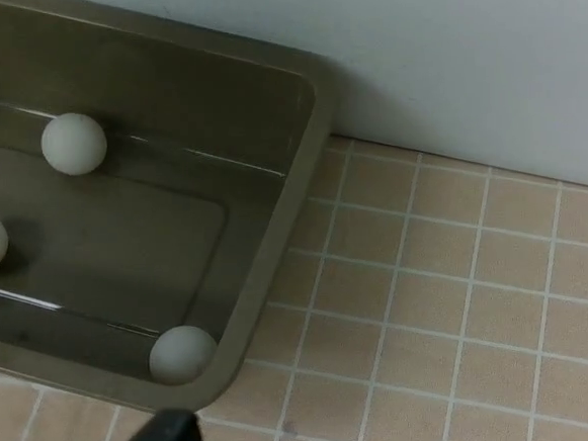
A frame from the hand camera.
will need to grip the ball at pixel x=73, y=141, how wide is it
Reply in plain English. The ball at pixel x=73, y=141 measures 4.0cm across.
